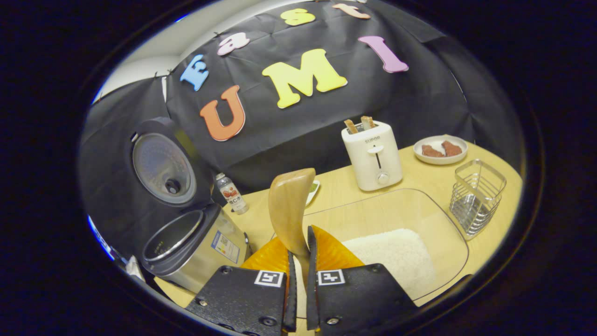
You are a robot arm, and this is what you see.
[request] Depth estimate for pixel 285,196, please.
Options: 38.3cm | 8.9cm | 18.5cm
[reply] 8.9cm
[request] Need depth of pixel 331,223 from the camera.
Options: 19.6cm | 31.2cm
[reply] 31.2cm
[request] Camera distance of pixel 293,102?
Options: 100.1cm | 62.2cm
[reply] 62.2cm
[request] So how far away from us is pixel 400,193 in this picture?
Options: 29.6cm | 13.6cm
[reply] 29.6cm
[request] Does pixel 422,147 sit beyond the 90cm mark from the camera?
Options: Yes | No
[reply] No
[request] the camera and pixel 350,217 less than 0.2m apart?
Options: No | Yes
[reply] No
